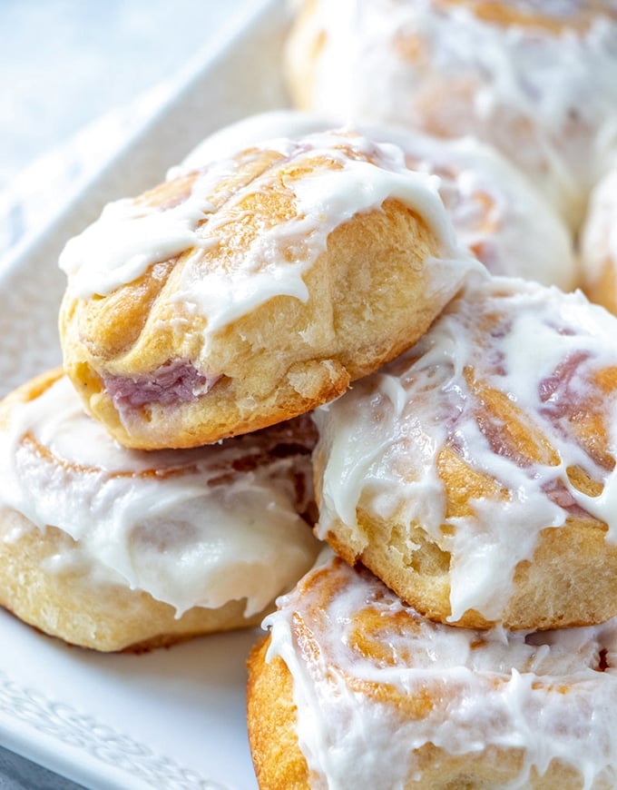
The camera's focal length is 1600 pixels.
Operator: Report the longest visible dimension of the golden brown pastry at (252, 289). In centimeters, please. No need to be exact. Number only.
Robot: 8
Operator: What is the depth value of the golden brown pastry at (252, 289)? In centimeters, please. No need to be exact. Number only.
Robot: 30
